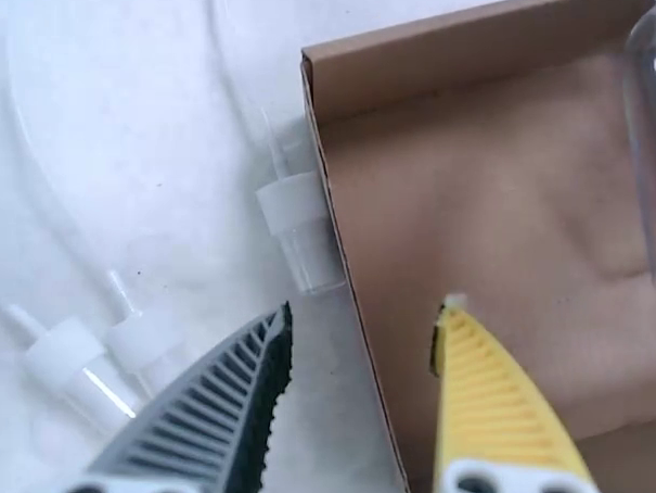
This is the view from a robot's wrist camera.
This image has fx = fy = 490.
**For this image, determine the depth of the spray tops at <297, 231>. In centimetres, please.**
About 18.0 cm.

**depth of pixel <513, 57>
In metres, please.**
About 0.175 m.

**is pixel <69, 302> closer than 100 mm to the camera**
No.

